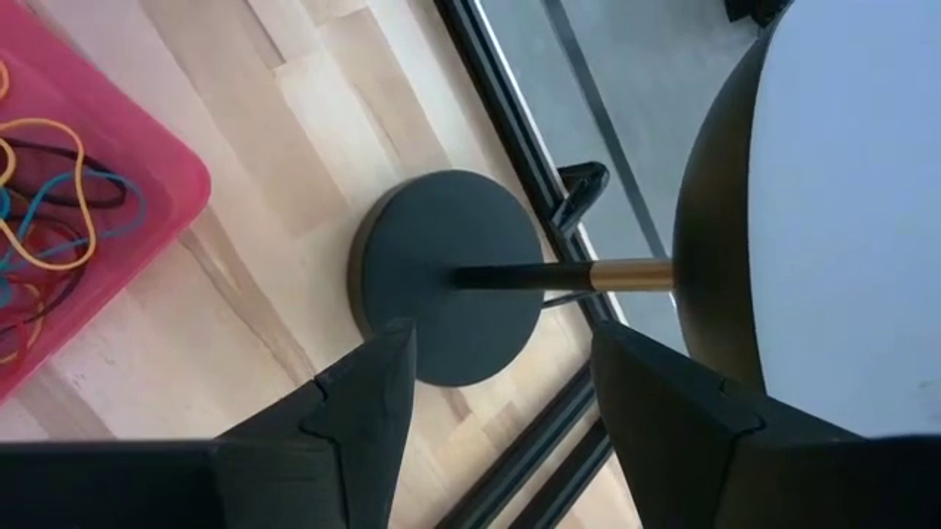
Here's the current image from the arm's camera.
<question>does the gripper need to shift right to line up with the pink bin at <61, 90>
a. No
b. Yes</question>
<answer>a. No</answer>
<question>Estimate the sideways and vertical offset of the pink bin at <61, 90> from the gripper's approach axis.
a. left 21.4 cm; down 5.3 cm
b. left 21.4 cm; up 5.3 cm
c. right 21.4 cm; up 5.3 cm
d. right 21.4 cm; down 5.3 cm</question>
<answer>b. left 21.4 cm; up 5.3 cm</answer>
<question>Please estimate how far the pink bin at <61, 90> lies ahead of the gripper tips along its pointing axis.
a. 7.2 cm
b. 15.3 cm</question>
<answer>b. 15.3 cm</answer>
